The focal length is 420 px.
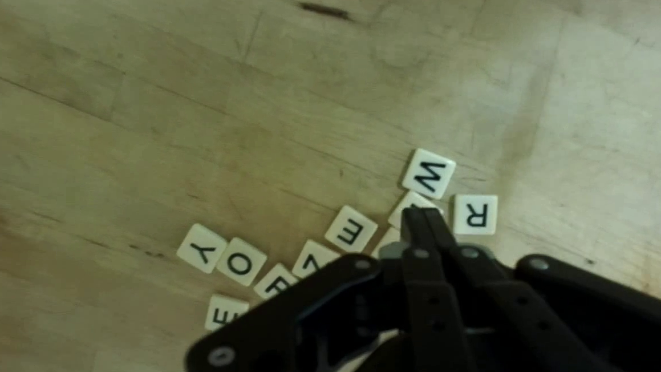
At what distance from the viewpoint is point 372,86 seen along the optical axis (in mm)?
183

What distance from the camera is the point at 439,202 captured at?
0.626 feet

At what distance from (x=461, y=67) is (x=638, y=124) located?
81mm

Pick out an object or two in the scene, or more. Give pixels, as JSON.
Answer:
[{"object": "half-hidden tile", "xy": [412, 200]}]

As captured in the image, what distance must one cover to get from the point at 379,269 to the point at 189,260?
11.6 centimetres

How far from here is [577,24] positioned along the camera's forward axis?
172 millimetres

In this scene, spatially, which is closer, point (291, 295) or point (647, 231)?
point (291, 295)

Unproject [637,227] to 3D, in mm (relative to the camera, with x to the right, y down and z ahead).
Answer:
(140, 19, 187)

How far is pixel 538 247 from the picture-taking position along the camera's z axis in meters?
0.192

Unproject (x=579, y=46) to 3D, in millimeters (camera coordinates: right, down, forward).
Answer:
(104, -58, 173)

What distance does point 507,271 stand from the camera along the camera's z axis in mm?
123

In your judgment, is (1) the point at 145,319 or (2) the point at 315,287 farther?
(1) the point at 145,319

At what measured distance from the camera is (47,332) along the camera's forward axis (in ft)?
0.720

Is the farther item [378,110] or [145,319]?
[145,319]

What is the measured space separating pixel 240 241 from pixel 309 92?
0.076 meters

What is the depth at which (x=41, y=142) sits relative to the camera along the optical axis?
0.199 m

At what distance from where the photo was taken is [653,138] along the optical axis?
17.8 cm
